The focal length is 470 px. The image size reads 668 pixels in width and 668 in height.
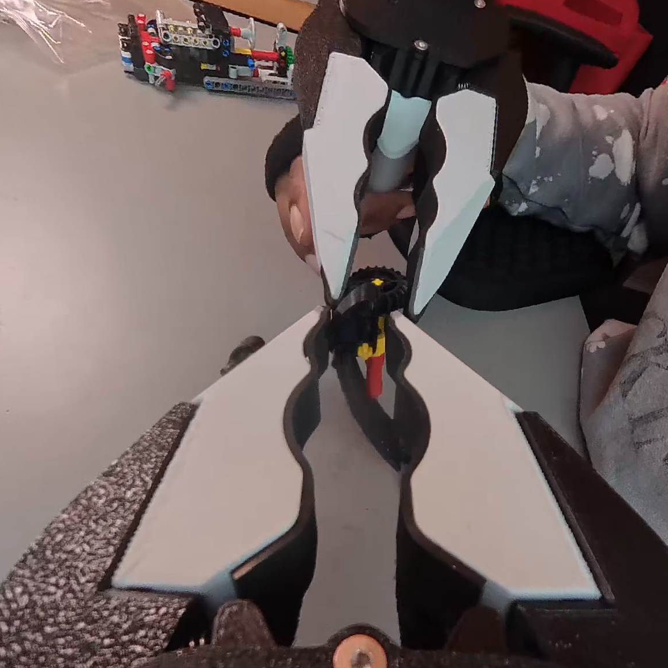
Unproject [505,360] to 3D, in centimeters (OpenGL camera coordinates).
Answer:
(11.1, -1.9, -29.0)

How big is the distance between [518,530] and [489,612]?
0.049ft

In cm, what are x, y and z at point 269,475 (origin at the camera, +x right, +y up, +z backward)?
(-1.1, -2.5, -7.9)

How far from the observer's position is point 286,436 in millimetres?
87

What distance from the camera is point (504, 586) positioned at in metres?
0.060

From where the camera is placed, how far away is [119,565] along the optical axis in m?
0.065

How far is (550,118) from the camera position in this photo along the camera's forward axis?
0.320 m

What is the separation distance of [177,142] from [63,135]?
77mm

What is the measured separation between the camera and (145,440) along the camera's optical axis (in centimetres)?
8.9

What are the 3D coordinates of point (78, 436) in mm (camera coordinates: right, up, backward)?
(-110, -46, -206)

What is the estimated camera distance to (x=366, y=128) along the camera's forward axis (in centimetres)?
17.5

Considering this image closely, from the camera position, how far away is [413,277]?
0.512 feet

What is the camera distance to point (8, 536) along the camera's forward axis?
0.175 m

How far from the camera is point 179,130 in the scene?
0.393m

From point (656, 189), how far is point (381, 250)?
198mm
